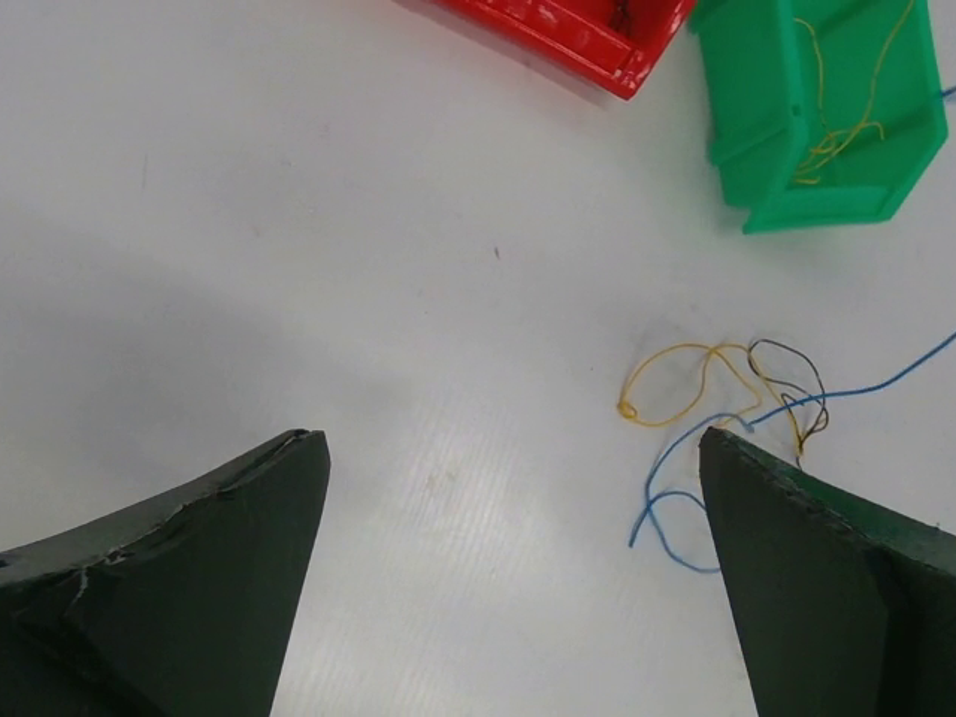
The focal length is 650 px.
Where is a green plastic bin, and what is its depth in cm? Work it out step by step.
Position in the image: (780, 111)
Endpoints: (713, 118), (940, 97)
Apparent span = sqrt((940 - 713)**2 + (118 - 97)**2) = 228 px
Physical span ~ 13.3 cm
Distance from the camera = focal length * physical span / apparent span = 650 * 13.3 / 228 = 37.9 cm
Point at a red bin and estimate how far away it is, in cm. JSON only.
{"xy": [604, 38], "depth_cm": 35.6}
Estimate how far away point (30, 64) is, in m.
0.305
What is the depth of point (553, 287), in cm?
38.3
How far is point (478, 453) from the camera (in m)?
0.362
